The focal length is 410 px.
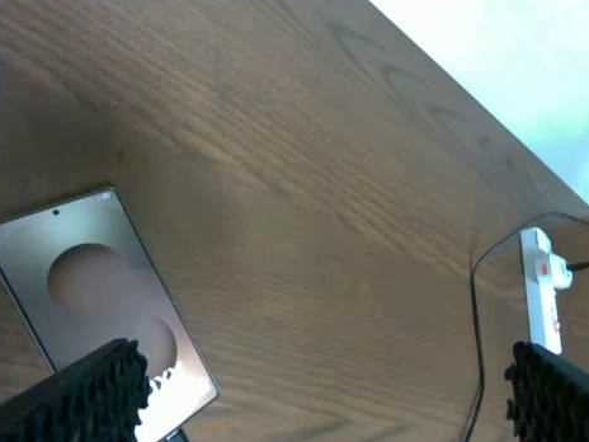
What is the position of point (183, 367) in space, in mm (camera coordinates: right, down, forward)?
(-74, 99, 287)

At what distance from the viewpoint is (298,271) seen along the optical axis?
0.38m

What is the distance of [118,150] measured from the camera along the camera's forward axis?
31.0cm

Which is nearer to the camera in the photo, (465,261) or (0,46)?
(0,46)

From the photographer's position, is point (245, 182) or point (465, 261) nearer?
point (245, 182)

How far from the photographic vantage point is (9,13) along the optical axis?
0.29 metres

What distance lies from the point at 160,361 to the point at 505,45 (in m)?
0.64

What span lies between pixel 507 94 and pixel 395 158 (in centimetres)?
34.1

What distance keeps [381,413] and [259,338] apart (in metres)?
0.16

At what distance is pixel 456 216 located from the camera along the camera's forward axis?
1.861ft

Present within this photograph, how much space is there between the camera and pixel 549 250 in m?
0.66

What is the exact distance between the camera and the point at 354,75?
1.652 ft

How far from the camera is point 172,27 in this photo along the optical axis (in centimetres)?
36.4

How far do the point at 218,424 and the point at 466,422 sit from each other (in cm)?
31.9

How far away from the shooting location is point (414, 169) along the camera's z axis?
53.1 centimetres

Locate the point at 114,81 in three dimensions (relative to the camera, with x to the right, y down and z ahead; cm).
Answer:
(-13.3, -10.4, 32.2)

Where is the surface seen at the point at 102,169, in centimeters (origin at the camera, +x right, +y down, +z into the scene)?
(-13.2, -3.6, 30.0)

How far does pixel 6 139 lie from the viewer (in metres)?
0.27

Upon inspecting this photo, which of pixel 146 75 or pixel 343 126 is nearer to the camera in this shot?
pixel 146 75

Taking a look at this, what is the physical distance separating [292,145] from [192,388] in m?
0.24

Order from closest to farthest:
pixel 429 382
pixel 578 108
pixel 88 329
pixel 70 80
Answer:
pixel 88 329
pixel 70 80
pixel 429 382
pixel 578 108

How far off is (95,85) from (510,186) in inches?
26.19

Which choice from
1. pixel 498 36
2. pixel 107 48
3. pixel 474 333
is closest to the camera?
pixel 107 48
